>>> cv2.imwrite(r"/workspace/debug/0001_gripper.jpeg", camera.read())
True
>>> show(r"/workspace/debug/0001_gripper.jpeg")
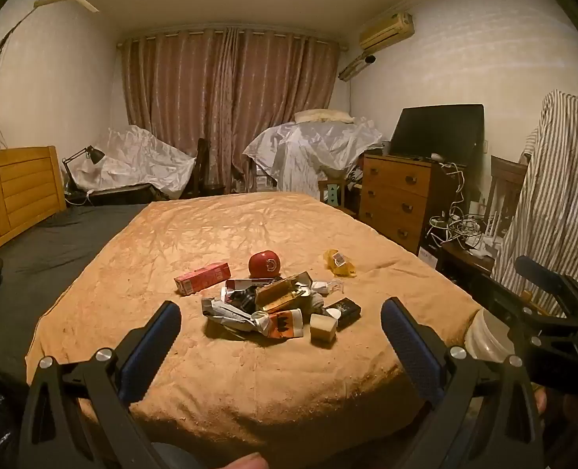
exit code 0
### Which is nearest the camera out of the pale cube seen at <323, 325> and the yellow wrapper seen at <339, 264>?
The pale cube.

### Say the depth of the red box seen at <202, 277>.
52.6 centimeters.

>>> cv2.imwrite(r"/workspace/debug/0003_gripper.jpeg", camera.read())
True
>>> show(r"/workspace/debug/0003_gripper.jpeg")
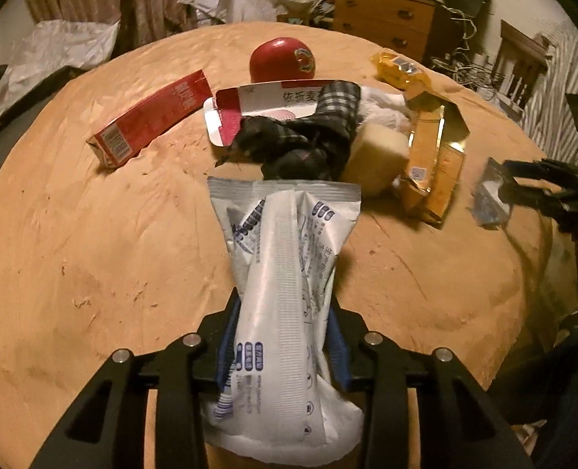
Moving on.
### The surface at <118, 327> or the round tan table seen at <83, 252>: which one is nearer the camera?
The surface at <118, 327>.

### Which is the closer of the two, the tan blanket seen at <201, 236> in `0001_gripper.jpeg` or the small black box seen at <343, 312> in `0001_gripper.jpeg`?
The small black box.

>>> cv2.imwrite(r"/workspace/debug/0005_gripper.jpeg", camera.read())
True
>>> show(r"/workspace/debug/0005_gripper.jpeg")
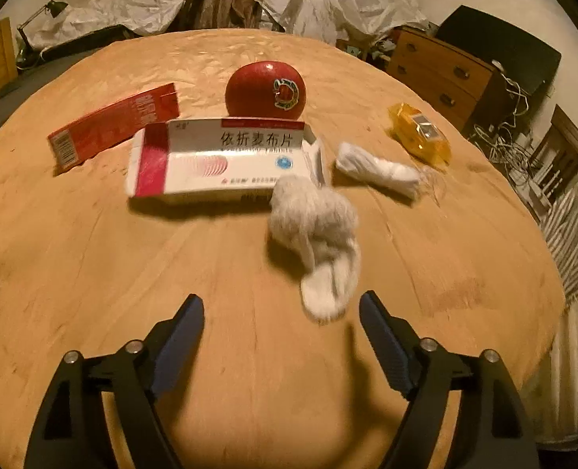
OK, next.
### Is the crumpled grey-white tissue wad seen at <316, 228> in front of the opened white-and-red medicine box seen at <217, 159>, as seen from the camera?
Yes.

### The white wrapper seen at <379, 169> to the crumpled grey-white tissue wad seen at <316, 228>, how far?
9.9 centimeters.

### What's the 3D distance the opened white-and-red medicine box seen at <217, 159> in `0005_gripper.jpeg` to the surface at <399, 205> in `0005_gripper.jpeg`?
15.0 centimeters.

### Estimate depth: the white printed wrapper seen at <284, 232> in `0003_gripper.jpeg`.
10.1 centimeters.

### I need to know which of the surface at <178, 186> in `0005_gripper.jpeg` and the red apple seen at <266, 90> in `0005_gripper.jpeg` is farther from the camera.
The red apple seen at <266, 90> in `0005_gripper.jpeg`.

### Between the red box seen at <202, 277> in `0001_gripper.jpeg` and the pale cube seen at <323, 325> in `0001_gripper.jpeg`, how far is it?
29.6 centimeters.

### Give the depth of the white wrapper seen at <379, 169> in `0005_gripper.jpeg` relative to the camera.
18.5 centimeters.

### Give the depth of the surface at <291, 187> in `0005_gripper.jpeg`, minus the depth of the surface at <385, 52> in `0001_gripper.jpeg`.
-174.0 centimeters.

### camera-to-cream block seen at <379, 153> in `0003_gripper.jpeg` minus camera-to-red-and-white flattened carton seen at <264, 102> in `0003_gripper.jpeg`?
-5.3 centimeters.

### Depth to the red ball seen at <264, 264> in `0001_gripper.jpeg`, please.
56.3 centimeters.

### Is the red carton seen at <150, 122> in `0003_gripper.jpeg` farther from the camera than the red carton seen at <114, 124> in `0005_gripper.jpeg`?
Yes.

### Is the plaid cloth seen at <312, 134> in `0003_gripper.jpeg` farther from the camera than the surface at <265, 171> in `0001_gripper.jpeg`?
No.

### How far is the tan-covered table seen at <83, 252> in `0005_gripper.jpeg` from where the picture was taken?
11.1 centimeters.

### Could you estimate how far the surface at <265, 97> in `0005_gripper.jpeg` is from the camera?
18.1 centimeters.

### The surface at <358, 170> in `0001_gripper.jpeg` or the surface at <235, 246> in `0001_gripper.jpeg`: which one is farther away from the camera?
The surface at <358, 170> in `0001_gripper.jpeg`.

